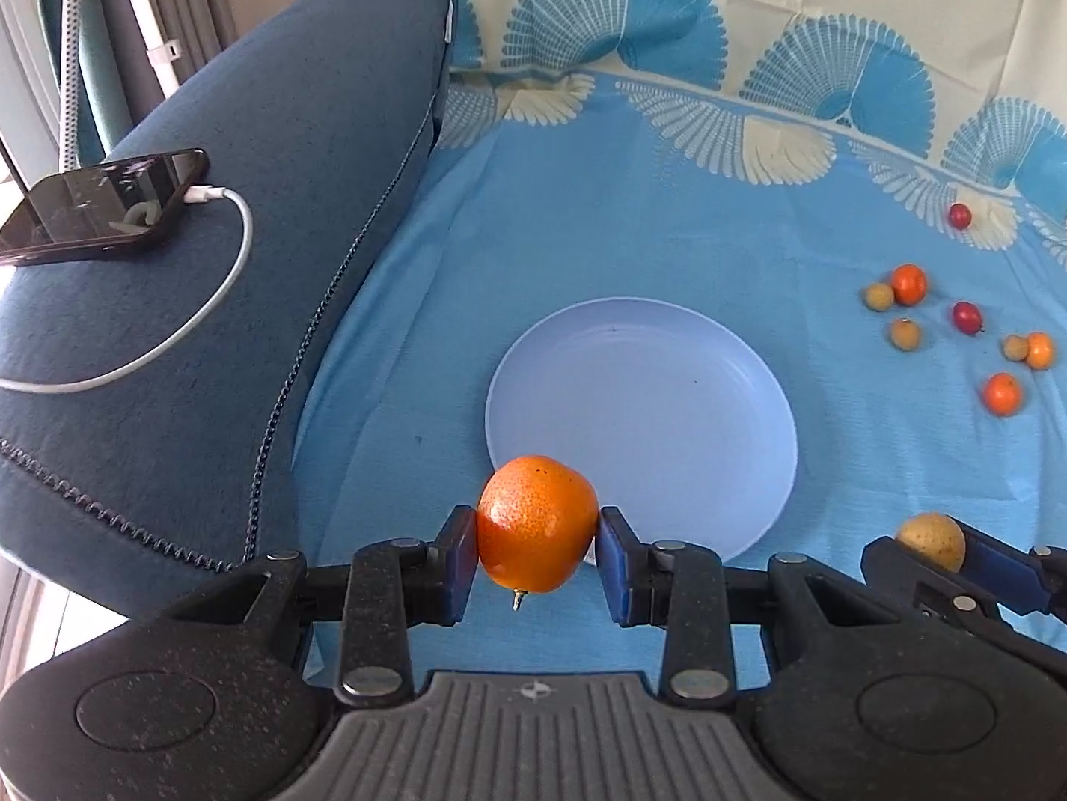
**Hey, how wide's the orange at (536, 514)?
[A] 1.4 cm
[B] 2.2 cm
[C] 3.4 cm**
[C]

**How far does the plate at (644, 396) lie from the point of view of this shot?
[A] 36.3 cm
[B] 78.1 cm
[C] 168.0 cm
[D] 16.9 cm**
[A]

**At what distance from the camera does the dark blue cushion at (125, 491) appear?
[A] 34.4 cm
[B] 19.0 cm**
[B]

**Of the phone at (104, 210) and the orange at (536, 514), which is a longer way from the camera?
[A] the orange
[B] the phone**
[B]

